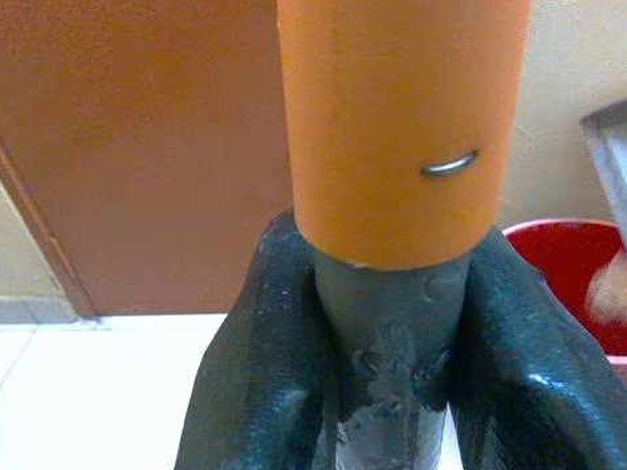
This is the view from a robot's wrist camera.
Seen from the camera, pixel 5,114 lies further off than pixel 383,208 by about 79.7 cm.
